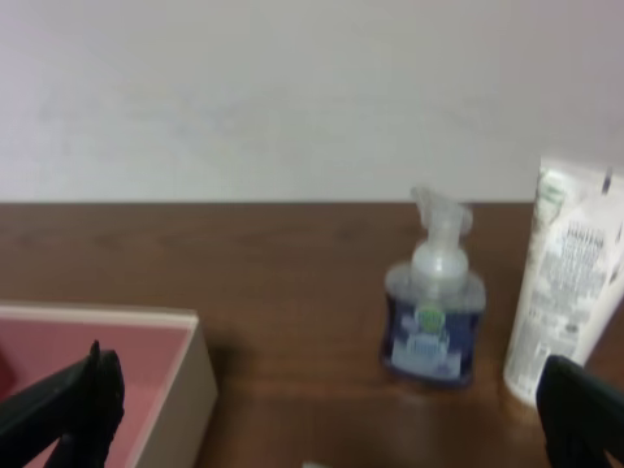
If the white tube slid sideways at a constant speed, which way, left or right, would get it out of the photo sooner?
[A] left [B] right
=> [B] right
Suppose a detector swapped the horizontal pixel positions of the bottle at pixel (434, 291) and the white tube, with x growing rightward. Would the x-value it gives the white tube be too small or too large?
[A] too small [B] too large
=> [A] too small
